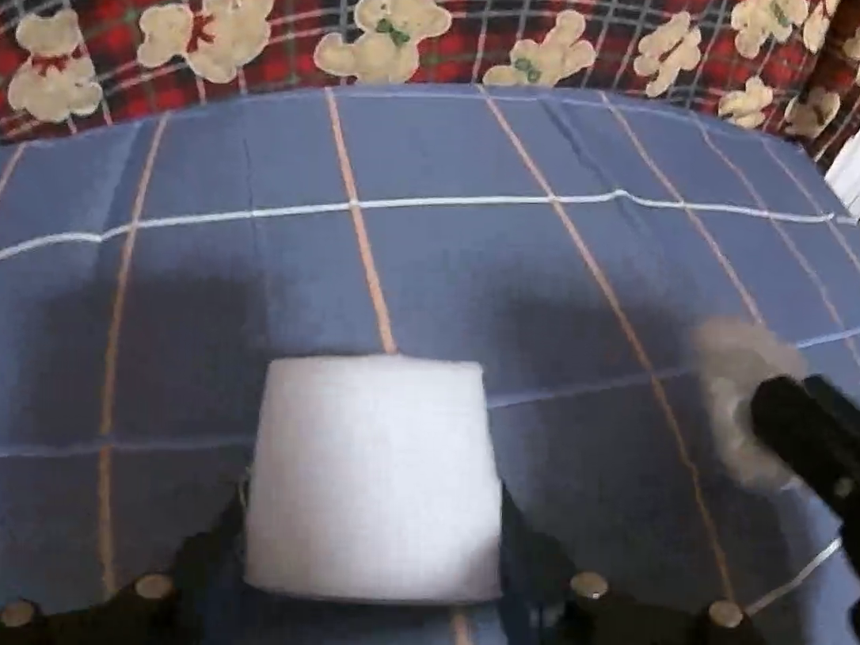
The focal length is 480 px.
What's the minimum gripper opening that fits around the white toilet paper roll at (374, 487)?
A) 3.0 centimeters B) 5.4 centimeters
B) 5.4 centimeters
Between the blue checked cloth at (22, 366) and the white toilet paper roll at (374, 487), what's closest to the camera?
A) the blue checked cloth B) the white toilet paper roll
B) the white toilet paper roll
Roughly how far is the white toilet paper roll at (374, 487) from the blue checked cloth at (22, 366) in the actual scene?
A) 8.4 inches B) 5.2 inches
B) 5.2 inches
